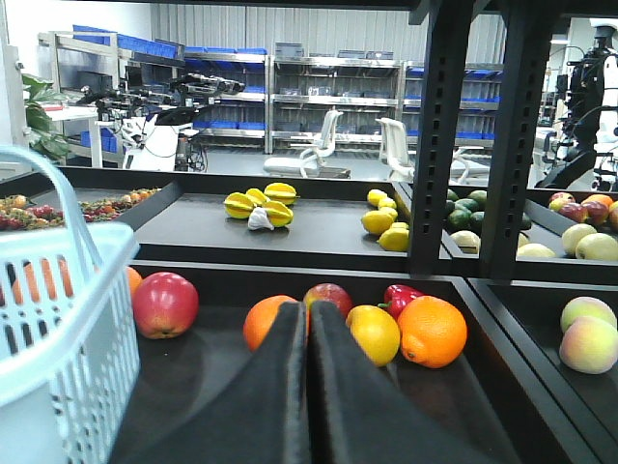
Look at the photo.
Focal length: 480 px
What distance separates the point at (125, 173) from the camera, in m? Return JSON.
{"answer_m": 1.611}
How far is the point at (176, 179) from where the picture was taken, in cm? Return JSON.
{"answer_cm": 160.4}
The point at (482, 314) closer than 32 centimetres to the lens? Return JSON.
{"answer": false}
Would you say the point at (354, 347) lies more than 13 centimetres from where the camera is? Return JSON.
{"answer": false}
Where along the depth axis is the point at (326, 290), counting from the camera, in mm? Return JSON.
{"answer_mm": 745}
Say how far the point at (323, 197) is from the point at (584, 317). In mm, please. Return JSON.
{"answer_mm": 995}
